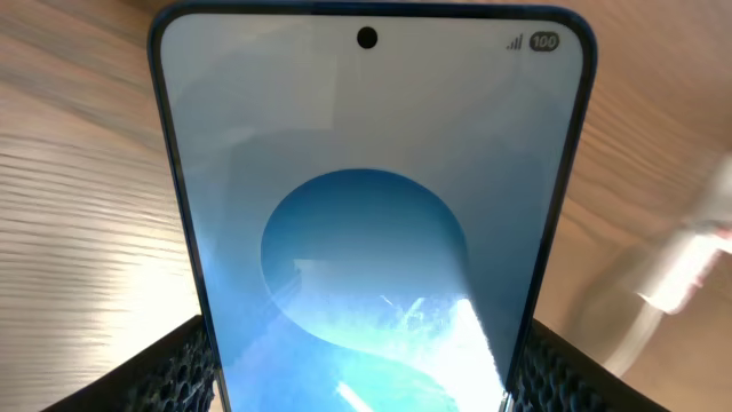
In the depth comparison of the point at (308, 55) and the point at (137, 324), the closer one is the point at (308, 55).
The real-world distance between the point at (645, 73) and the point at (390, 149) is approximately 13 inches.
Measured from the camera, the point at (124, 191) is 6 inches away.
The camera depth at the point at (645, 73) is 11 inches.
The point at (137, 108) sits 5 inches from the camera.
Taking depth into account, the point at (137, 324) and the point at (483, 84) are 7 inches apart.
The distance between the lens and the point at (390, 149) is 3 inches.
The point at (137, 108) and the point at (308, 55) are 4 inches apart.
